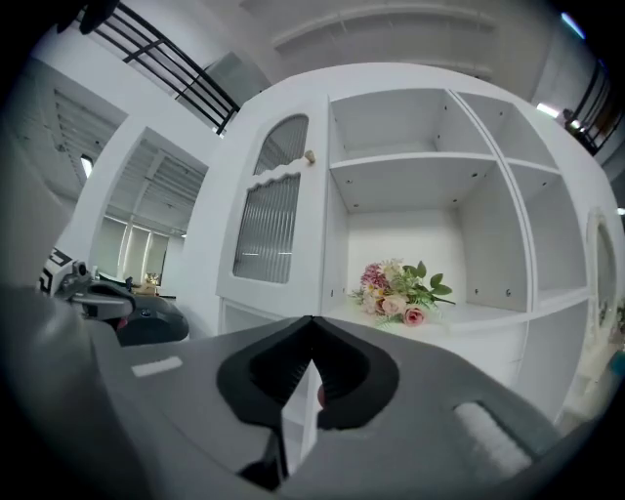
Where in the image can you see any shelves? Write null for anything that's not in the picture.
(419, 161)
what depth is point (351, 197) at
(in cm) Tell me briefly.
Seen from the camera, point (351, 197) lies at a depth of 40.8 centimeters.
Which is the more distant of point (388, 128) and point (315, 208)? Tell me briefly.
Seen from the camera, of point (388, 128) and point (315, 208) the further one is point (388, 128).
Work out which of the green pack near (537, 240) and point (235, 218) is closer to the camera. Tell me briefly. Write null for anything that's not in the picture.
null
